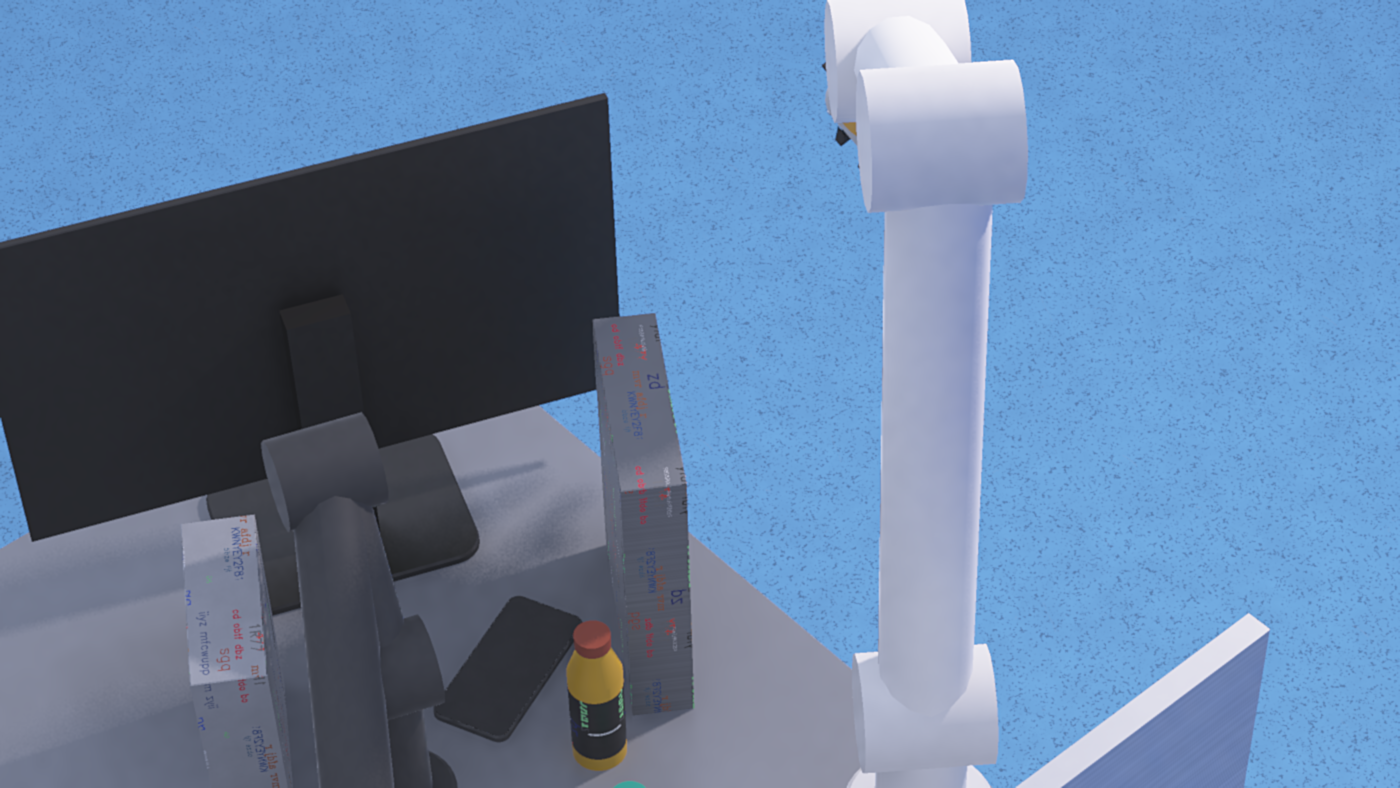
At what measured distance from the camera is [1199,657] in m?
2.204

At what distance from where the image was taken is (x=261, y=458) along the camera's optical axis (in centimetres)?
275.5

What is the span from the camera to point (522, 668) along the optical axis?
2718 millimetres

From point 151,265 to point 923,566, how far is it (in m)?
0.690

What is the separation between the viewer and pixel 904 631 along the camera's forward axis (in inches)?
93.97

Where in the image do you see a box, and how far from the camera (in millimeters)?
(644,512), 2512 millimeters

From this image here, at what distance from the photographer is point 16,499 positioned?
4.034 meters

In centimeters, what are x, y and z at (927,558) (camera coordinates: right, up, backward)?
(16.7, -12.1, -233.1)

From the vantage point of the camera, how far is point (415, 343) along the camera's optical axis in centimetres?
272.6

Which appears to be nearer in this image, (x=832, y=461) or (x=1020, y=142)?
(x=1020, y=142)

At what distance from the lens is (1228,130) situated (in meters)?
4.494

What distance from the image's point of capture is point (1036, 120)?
4518 mm

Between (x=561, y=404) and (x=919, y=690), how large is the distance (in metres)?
1.761

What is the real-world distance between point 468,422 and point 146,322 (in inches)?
13.27

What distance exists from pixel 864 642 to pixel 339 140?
118.7cm

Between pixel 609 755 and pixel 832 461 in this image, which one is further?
pixel 832 461

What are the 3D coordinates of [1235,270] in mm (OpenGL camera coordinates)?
(725, 167, -4289)

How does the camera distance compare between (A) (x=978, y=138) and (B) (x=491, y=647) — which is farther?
(B) (x=491, y=647)

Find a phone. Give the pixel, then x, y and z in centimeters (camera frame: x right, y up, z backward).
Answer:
(508, 669), at (-16.4, -23.6, -271.8)
